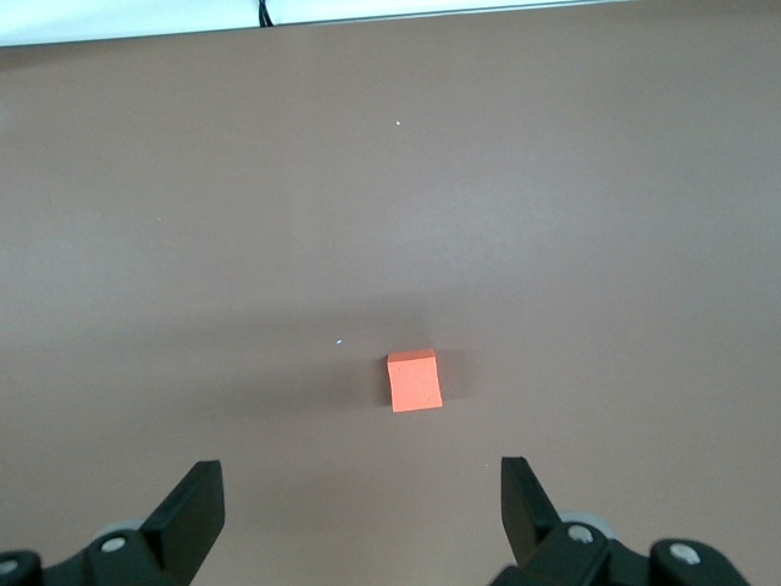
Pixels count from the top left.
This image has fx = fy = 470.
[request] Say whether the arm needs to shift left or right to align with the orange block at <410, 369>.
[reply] That's right.
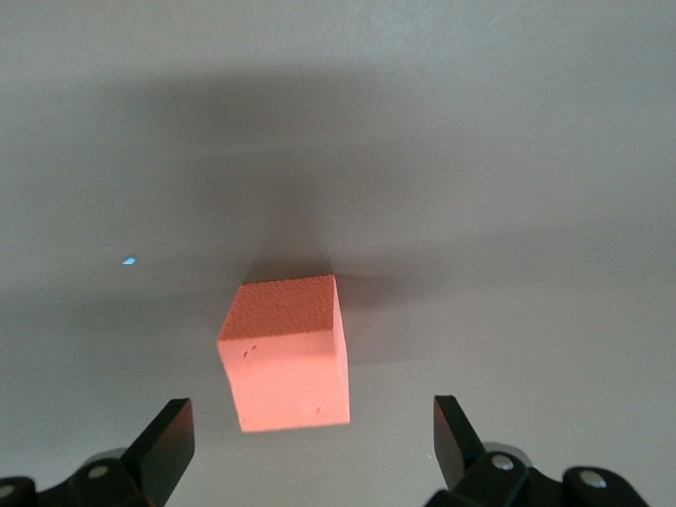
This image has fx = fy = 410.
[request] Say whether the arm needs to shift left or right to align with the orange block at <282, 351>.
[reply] That's left.
